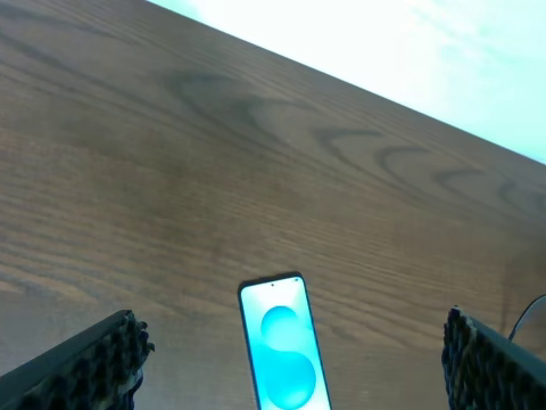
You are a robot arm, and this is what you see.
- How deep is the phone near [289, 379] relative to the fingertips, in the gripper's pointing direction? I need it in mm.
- About 186 mm along the axis.
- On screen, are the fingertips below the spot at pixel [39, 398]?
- No.
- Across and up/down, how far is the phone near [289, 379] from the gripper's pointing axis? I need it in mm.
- The gripper should go 9 mm to the left and 250 mm down.
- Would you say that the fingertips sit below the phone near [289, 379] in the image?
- No.
